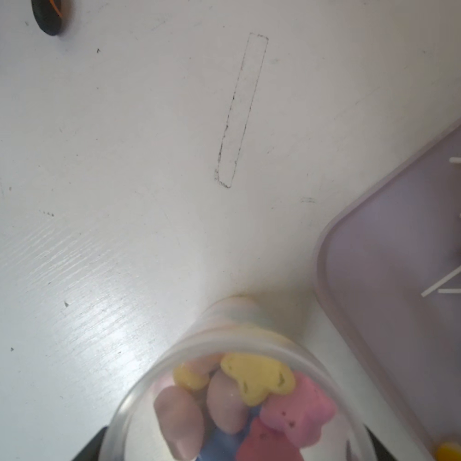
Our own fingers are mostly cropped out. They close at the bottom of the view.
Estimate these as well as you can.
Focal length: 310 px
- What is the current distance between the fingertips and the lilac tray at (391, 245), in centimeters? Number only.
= 14.4
